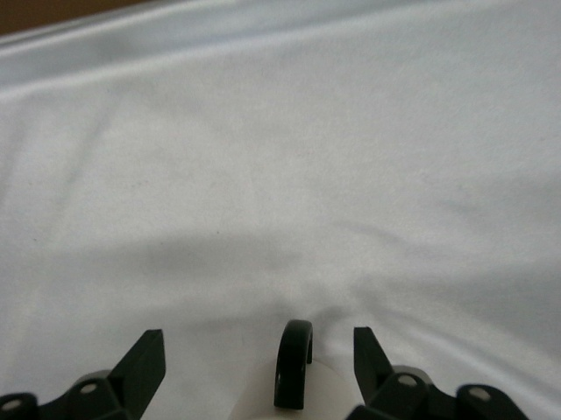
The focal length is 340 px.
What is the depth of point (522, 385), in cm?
26.8
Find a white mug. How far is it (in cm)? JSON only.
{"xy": [261, 396], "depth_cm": 23.6}
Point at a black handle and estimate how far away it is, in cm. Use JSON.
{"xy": [293, 363], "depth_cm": 20.3}
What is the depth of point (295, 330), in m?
0.218
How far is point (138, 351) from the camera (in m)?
0.129
